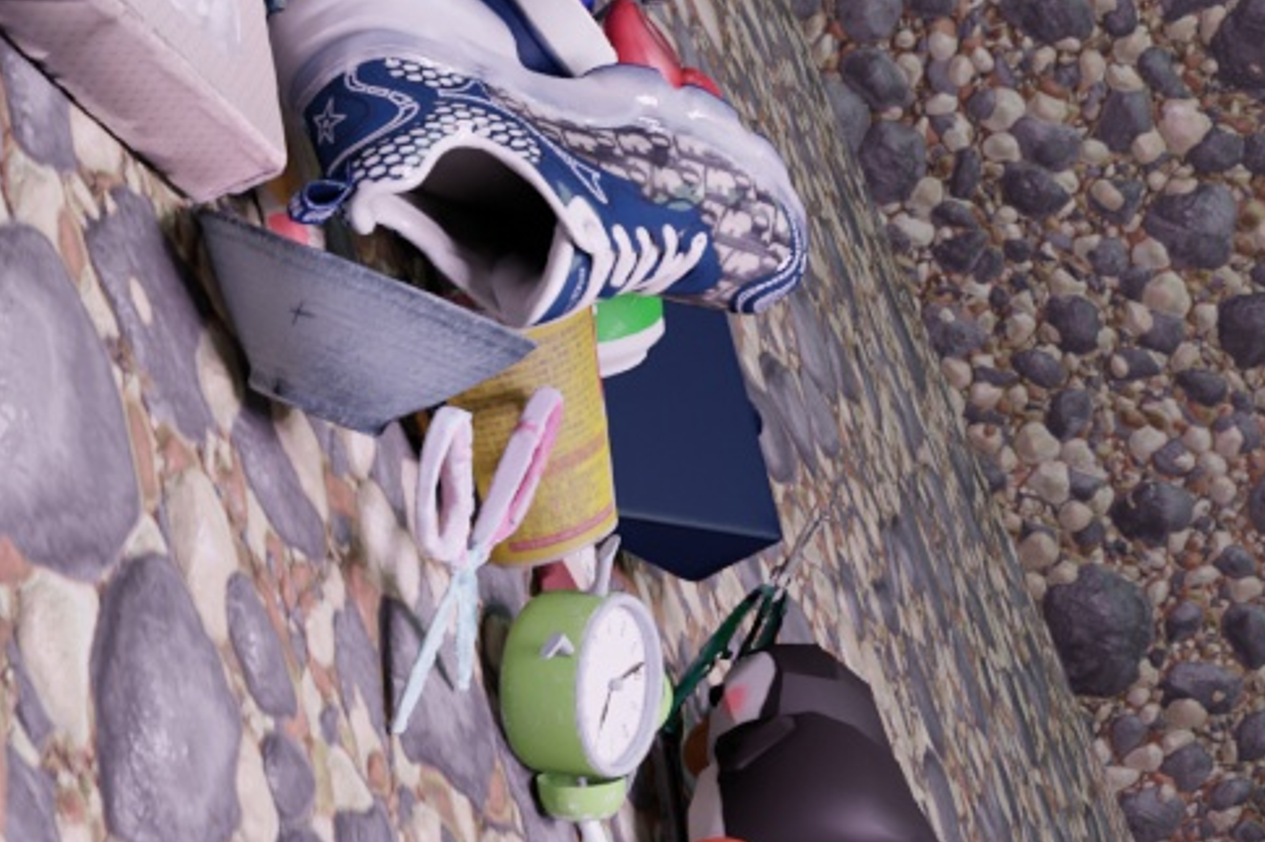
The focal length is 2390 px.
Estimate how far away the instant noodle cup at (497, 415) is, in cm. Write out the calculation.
Edges: (521, 330), (585, 550)
Real span ~ 10.2 cm
Apparent span = sqrt((585 - 521)**2 + (550 - 330)**2) = 229 px
Distance = focal length * real span / apparent span = 2390 * 10.2 / 229 = 106.5 cm
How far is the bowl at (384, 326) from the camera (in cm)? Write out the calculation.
Edges: (195, 216), (528, 354)
Real span ~ 13.5 cm
Apparent span = sqrt((528 - 195)**2 + (354 - 216)**2) = 360 px
Distance = focal length * real span / apparent span = 2390 * 13.5 / 360 = 89.6 cm
